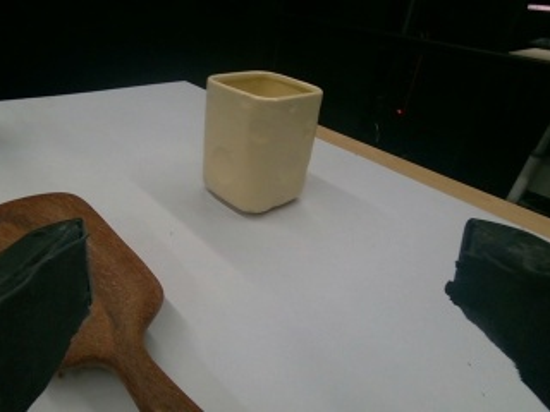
> Is the cup less than 70 cm from the camera? Yes or no? If it isn't there, say can't see it.
yes
> How far is the point at (160, 86) from where the picture was taken in centimeters? Leave out the unit.
66.2
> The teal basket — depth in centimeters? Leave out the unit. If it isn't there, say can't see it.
can't see it
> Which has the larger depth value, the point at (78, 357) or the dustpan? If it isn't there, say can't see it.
can't see it
